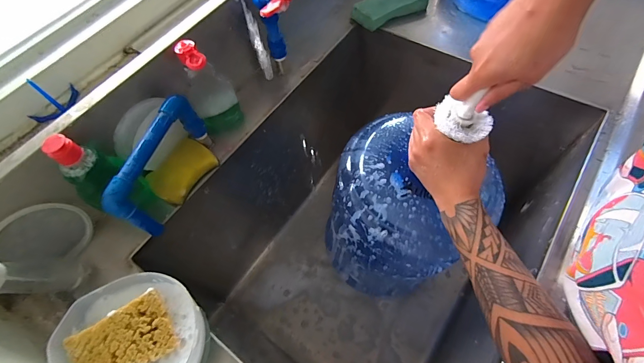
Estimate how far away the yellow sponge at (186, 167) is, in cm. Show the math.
Edge pixels: (157, 196), (207, 147)
Real size ≈ 10.7 cm
Apparent size = √((207 - 157)² + (196 - 147)²) = 70 px
Focal length ≈ 320 px
Distance from the camera = focal length · real size / apparent size = 320 · 10.7 / 70 = 48.9 cm
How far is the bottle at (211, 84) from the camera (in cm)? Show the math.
Edge pixels: (180, 40), (233, 130)
Real size ≈ 16.3 cm
Apparent size = √((233 - 180)² + (130 - 40)²) = 104 px
Distance from the camera = focal length · real size / apparent size = 320 · 16.3 / 104 = 50.2 cm
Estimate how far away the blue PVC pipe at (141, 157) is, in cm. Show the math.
Edge pixels: (185, 96), (123, 219)
Real size ≈ 19.2 cm
Apparent size = √((185 - 123)² + (219 - 96)²) = 138 px
Distance from the camera = focal length · real size / apparent size = 320 · 19.2 / 138 = 44.5 cm
